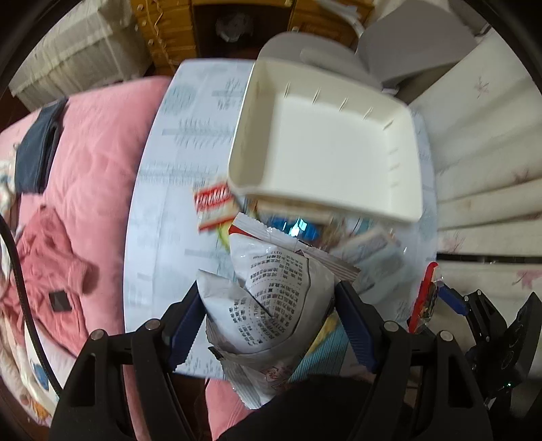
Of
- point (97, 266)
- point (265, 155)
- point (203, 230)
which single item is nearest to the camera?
point (203, 230)

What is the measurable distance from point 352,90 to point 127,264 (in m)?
0.53

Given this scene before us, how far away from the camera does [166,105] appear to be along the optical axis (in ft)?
1.10

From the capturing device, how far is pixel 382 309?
0.36 metres

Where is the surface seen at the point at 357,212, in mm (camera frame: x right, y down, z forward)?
(138, -28, 307)

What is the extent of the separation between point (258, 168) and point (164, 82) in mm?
501

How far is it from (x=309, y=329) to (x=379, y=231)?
29.8cm

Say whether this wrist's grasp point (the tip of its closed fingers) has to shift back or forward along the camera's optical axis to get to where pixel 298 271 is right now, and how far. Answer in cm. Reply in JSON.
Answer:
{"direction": "back", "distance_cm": 2.6}

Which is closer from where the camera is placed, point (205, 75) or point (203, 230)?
point (203, 230)

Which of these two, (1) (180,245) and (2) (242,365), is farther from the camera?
(1) (180,245)

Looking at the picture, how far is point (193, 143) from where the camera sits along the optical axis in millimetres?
338

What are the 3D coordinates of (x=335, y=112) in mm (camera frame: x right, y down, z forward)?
(139, -247, 373)

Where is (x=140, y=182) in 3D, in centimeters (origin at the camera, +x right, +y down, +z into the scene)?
(-23.6, -8.7, 32.2)

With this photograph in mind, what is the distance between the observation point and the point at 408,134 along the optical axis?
31.4cm

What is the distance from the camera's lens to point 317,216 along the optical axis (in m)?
0.29

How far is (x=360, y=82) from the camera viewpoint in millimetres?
383

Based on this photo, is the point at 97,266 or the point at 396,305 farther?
the point at 97,266

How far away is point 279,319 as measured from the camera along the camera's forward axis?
8.8 cm

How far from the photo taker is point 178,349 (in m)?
0.07

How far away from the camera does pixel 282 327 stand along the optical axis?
0.291 ft

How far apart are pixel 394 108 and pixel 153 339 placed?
1.621 feet

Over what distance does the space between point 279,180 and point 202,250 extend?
174mm

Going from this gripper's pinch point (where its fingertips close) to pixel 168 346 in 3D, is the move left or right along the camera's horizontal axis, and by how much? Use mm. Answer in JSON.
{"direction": "left", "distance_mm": 39}

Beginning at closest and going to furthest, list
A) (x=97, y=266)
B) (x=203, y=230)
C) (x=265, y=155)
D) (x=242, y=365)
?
(x=242, y=365)
(x=203, y=230)
(x=265, y=155)
(x=97, y=266)

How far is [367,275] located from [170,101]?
494 mm

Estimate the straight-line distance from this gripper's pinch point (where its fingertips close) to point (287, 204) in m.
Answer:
0.17

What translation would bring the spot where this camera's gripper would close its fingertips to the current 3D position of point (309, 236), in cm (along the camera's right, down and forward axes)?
(5.3, -2.6, 14.6)
